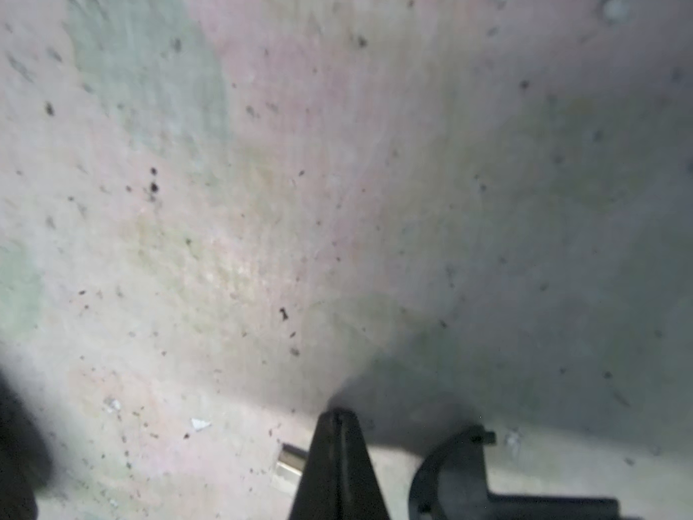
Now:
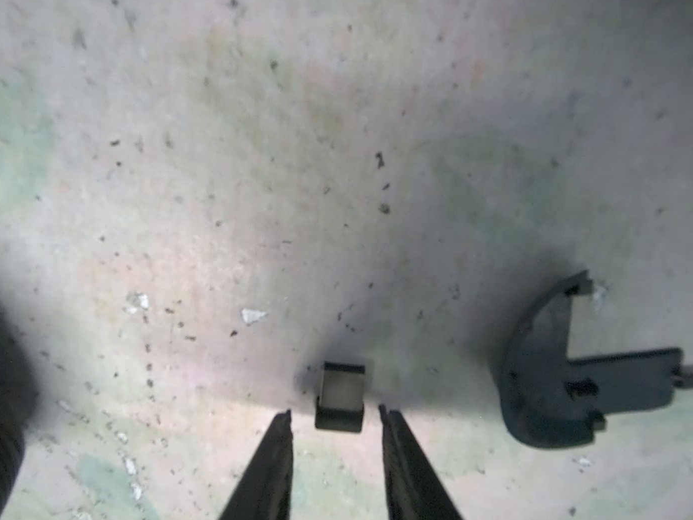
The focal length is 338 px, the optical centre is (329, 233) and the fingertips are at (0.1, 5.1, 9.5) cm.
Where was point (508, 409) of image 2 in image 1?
out of view
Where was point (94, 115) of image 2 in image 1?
[66, 273]
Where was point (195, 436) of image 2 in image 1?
[168, 511]
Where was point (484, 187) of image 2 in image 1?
[379, 340]
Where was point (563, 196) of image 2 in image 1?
[457, 352]
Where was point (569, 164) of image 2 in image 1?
[458, 325]
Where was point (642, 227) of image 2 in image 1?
[547, 383]
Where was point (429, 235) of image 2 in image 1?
[336, 375]
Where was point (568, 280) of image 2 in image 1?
[473, 429]
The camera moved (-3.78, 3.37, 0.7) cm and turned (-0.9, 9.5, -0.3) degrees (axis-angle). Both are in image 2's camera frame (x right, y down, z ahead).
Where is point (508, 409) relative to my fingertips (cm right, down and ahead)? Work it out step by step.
Match in image 1: out of view, so can't triangulate
Depth by eye ≈ 9.1 cm
Right of the camera ≈ 4.8 cm
Down from the camera ≈ 4.4 cm
From the fingertips = (right, down, depth) - fingertips = (4.8, 4.4, 9.1) - (0.1, 5.1, 9.5) = (4.7, -0.7, -0.4) cm
If I closed now, would that point be between the fingertips? maybe
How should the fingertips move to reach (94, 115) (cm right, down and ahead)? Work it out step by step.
Match in image 1: (66, 273)
Lens distortion: small
With the camera's turn undone = (66, 273) rotated by (0.9, -9.5, 0.3) degrees = (-38, 272)
Disparity in y = 272 - 115 = 157 px
Pixels from centre = 272 - 233 = 39 px
Depth = (focal length * move down - pixels from centre * move ahead) / disparity = (338 * 3.37 - 39 * 0.7) / 157 = (1139.06 - 27.3) / 157 = 1111.76 / 157 = 7.1 cm
Right of the camera ≈ -4.9 cm
Down from the camera ≈ -2.3 cm
From the fingertips = (right, down, depth) - fingertips = (-4.9, -2.3, 7.1) - (0.1, 5.1, 9.5) = (-5.0, -7.4, -2.4) cm
If I closed now, would that point be between the fingertips? no
